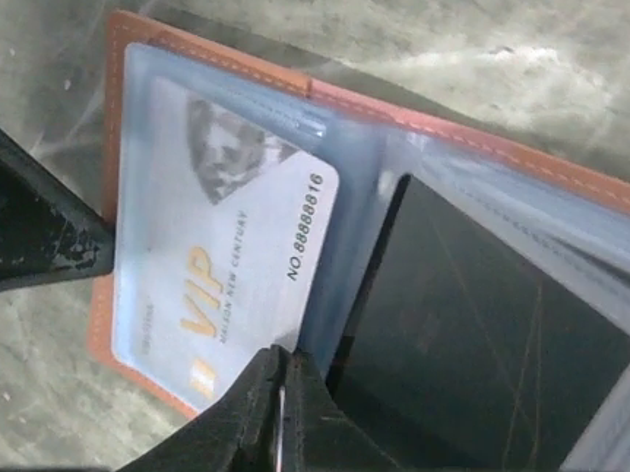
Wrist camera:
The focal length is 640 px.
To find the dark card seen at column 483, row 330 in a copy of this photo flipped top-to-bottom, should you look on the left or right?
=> right
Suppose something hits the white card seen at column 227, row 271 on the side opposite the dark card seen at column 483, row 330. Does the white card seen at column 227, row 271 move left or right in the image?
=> right
